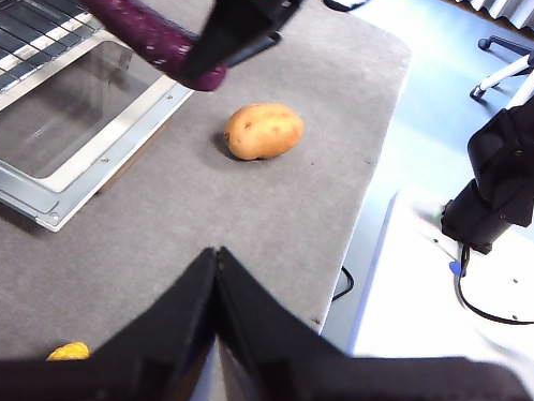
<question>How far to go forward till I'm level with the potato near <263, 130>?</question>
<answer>403 millimeters</answer>
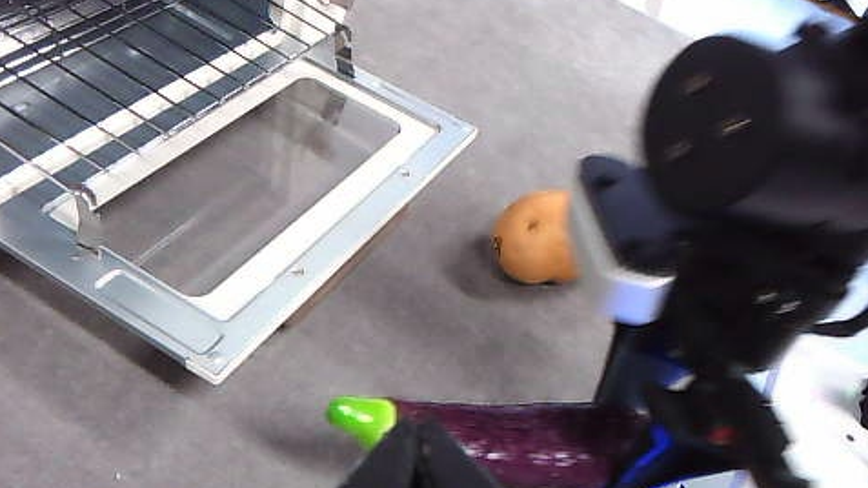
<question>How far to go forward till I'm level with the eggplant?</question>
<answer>236 millimeters</answer>
